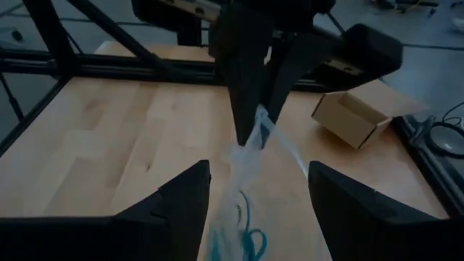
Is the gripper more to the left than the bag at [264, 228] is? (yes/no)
Yes.

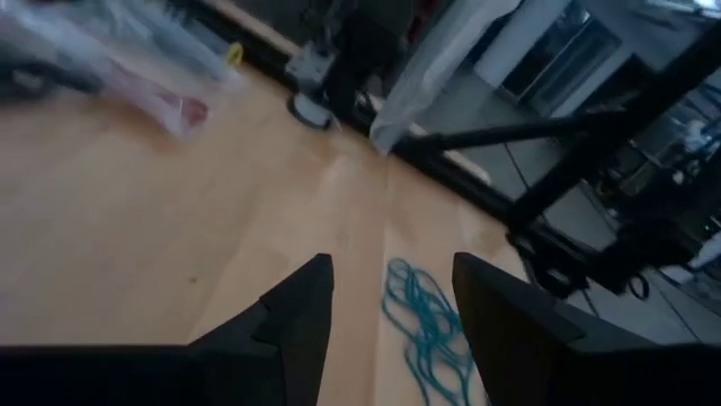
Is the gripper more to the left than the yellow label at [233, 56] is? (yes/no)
No.

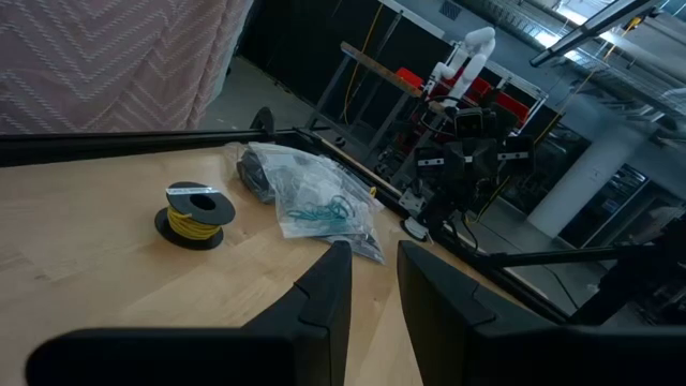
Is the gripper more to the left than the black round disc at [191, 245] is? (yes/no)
No.

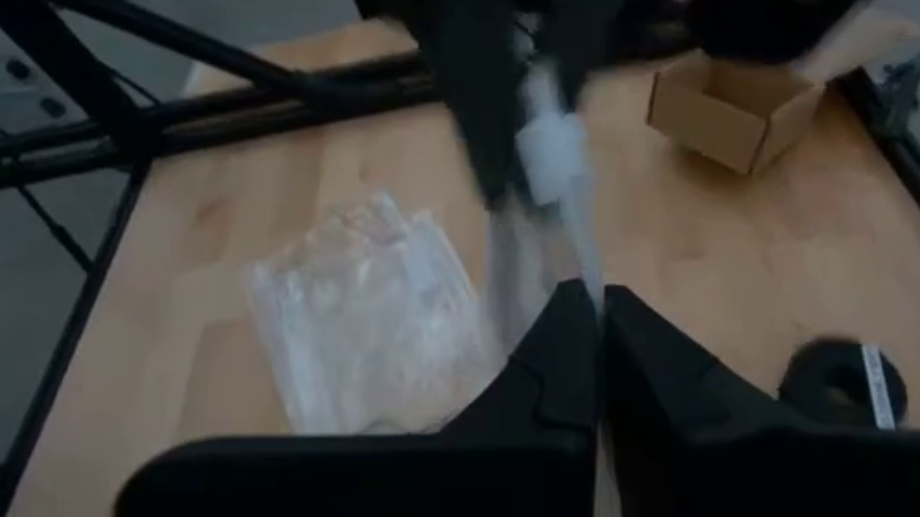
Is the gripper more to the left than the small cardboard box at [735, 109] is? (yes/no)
Yes.

